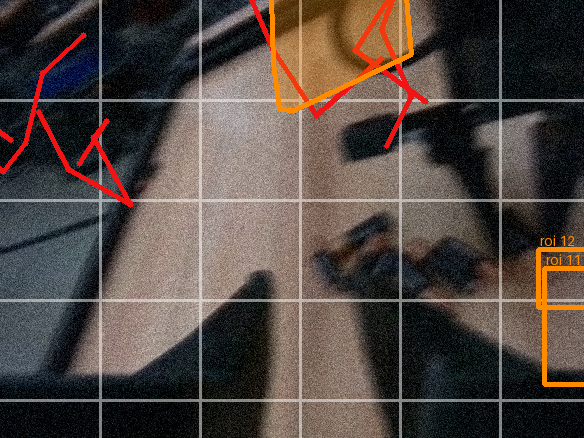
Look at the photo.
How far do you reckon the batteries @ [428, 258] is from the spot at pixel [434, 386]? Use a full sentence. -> The straight-line distance between the batteries @ [428, 258] and the spot at pixel [434, 386] is 20.4 centimeters.
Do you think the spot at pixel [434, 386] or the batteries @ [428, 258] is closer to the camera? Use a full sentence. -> Between the spot at pixel [434, 386] and the batteries @ [428, 258], the one closer to the camera is the spot at pixel [434, 386].
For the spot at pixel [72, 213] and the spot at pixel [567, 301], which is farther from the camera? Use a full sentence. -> Depth comparison of the spot at pixel [72, 213] and the spot at pixel [567, 301]: the farther is the spot at pixel [72, 213].
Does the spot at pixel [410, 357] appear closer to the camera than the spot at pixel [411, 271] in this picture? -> Yes
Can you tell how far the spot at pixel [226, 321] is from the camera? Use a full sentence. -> Judging by eye, the spot at pixel [226, 321] is 7.5 centimeters from the camera.
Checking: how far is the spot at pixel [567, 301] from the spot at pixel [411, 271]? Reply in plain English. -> Straight-line distance, the spot at pixel [567, 301] to the spot at pixel [411, 271]: 8.2 centimeters.
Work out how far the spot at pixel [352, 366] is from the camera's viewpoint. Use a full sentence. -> The estimated depth of the spot at pixel [352, 366] from the camera is 24.9 centimeters.
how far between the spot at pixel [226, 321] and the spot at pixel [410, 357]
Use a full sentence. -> The Euclidean distance from the spot at pixel [226, 321] to the spot at pixel [410, 357] measures 3.4 centimeters.
